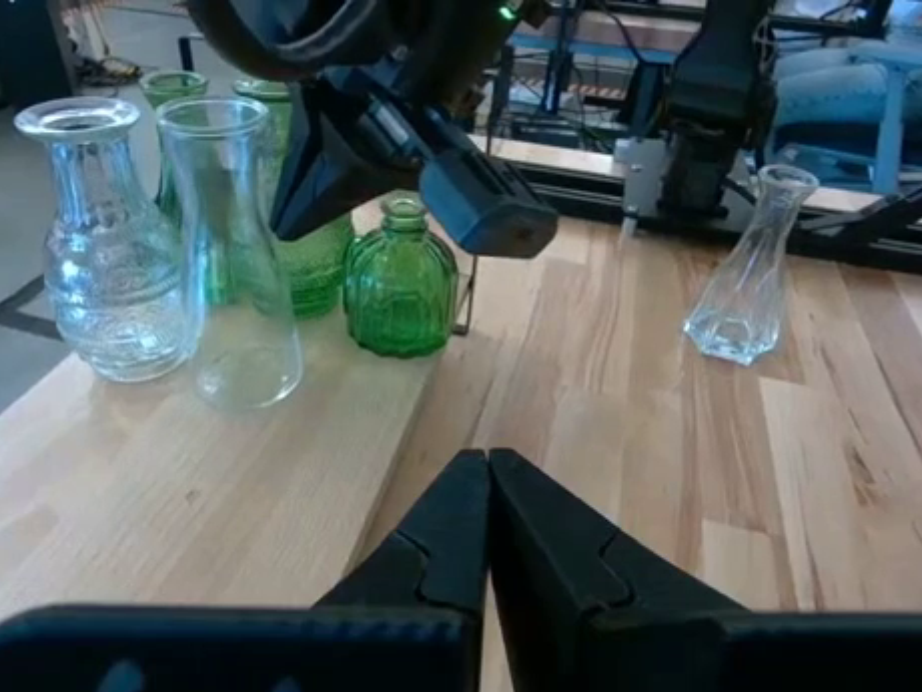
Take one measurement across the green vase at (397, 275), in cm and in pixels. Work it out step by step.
True size: about 6.3 cm
Endpoints: (347, 275), (457, 275)
Apparent size = 457 - 347 = 110 px
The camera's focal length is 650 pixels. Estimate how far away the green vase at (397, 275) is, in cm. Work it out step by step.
Distance = focal length * true size / apparent size = 650 * 6.3 / 110 = 37.2 cm
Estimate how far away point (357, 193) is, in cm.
28.2
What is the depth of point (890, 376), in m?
0.466
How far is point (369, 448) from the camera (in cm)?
32.2
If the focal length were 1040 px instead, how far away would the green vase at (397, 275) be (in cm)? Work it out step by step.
Distance = focal length * true size / apparent size = 1040 * 6.3 / 110 = 59.6 cm
